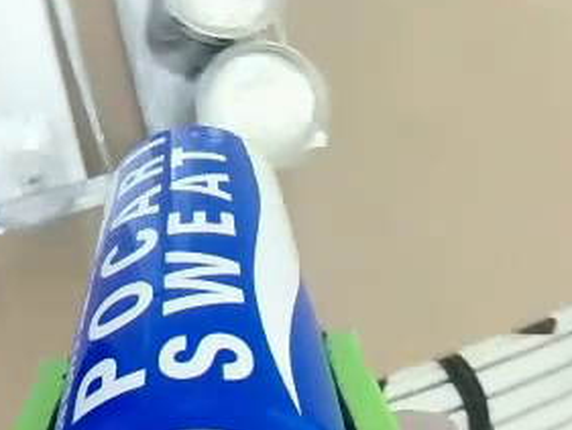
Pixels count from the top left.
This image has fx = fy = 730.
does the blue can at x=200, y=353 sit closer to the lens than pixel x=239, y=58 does Yes
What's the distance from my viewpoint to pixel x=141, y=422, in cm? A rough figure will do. 10 cm
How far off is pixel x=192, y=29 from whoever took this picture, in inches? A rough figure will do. 12 in
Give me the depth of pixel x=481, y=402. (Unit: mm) 656 mm
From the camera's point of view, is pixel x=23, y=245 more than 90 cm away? No
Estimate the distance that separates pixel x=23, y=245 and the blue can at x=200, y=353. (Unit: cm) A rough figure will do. 34 cm
